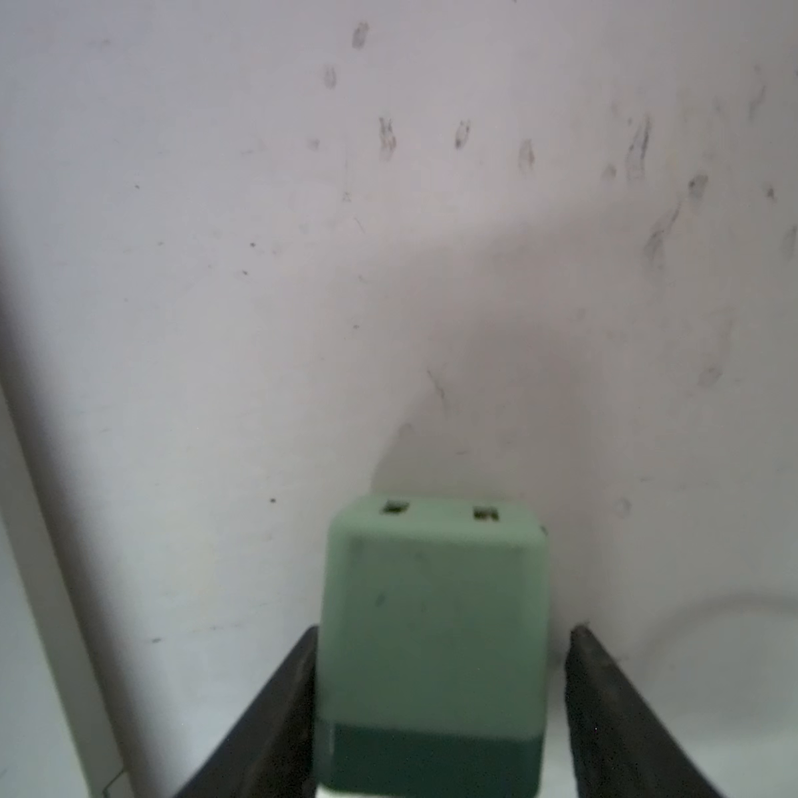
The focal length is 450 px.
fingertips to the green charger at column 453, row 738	2.6 centimetres
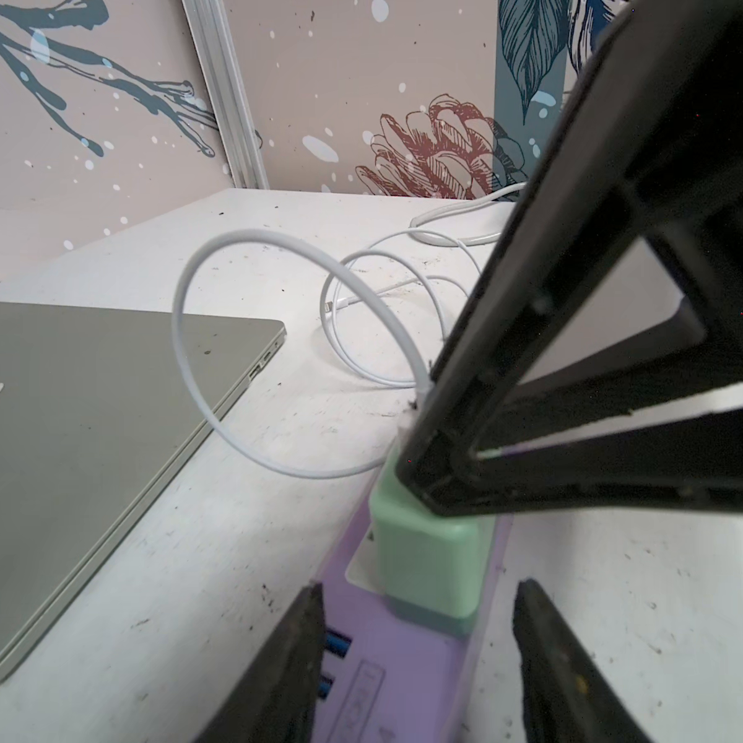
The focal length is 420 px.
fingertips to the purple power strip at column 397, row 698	2.7 centimetres
